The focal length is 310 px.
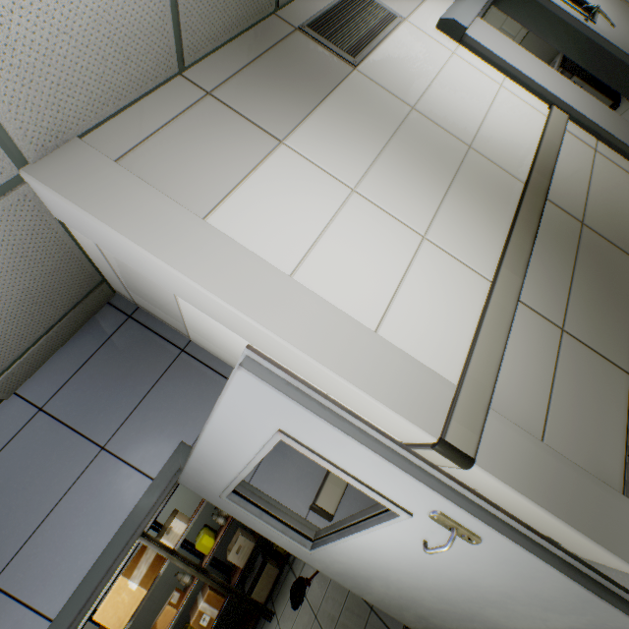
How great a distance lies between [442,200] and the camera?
201 cm

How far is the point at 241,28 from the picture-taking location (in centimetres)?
201

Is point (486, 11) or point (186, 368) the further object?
point (486, 11)

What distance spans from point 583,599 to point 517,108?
326 centimetres

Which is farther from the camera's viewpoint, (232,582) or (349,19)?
(232,582)

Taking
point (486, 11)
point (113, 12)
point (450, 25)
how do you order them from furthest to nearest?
point (486, 11), point (450, 25), point (113, 12)

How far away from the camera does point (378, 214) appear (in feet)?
5.99

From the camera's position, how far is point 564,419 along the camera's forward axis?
1657mm

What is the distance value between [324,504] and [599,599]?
1.52 meters

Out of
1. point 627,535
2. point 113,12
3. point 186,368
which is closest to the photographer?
point 113,12

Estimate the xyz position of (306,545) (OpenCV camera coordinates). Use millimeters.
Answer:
(-51, 1422, 1933)

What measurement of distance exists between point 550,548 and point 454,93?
2.95m

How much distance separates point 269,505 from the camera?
1988 millimetres

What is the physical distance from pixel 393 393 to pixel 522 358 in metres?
0.85

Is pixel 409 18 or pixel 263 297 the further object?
pixel 409 18

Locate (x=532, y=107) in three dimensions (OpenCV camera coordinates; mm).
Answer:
(1886, -1792, 2725)

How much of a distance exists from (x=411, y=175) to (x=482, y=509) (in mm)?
1834

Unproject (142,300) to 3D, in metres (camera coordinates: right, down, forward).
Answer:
(-1.22, -0.10, 2.24)

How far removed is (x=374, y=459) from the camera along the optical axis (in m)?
1.21

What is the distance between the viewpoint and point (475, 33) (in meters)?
2.75

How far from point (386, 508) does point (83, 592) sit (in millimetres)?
1871

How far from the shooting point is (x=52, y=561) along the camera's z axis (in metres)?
1.87

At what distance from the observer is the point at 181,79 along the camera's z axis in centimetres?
180
